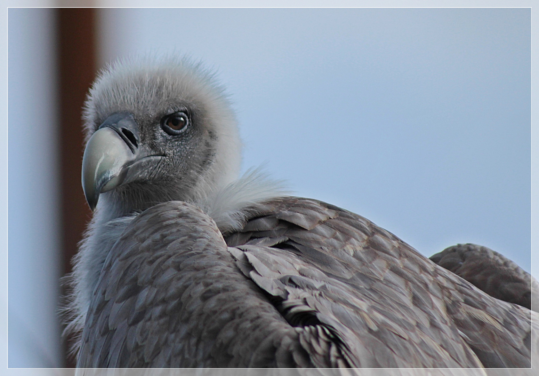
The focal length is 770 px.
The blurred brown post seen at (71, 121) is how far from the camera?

5.4 ft

